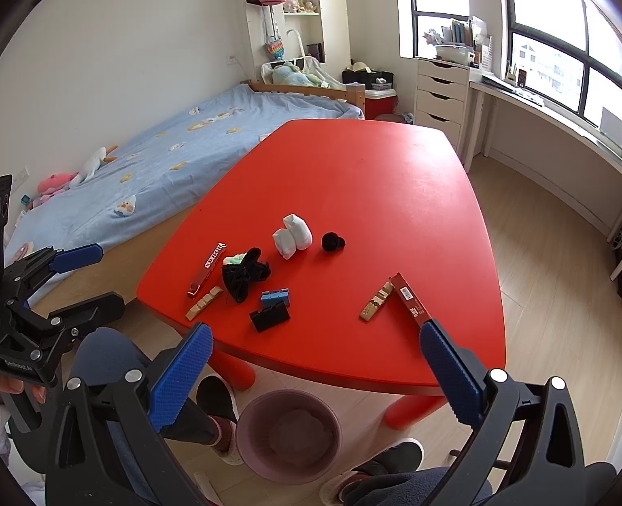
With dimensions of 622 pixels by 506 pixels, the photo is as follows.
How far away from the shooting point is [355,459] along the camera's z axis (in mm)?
474

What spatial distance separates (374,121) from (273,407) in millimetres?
844

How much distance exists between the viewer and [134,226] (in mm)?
614

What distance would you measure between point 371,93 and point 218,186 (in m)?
1.790

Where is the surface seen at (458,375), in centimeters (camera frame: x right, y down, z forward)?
(5.2, 4.4, 6.9)

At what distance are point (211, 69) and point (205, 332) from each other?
1.958 meters

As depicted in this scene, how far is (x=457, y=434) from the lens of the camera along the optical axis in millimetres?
466

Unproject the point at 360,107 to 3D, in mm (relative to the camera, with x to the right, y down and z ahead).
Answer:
(215, -633, 943)

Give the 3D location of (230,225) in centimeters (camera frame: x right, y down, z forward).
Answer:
(-13.3, -4.6, 39.7)

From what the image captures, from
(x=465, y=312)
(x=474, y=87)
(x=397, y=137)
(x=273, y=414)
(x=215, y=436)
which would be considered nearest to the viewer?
(x=465, y=312)

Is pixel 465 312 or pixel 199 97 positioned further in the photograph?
pixel 199 97

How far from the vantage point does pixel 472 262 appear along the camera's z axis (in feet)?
0.959

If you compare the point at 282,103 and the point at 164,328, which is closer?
the point at 164,328

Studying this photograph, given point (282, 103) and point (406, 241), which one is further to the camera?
point (282, 103)

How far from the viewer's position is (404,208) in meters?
0.383

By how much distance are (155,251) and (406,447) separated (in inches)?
36.18

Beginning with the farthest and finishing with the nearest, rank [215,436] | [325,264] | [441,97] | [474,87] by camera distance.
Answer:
[441,97] → [474,87] → [215,436] → [325,264]

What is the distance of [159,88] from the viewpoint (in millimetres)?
1185

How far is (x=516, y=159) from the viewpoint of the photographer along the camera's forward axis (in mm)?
1305

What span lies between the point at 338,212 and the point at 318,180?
10.7cm

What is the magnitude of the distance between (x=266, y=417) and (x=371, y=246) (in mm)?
477

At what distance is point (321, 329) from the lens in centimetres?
25.9

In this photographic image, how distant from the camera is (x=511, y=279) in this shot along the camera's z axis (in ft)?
2.560
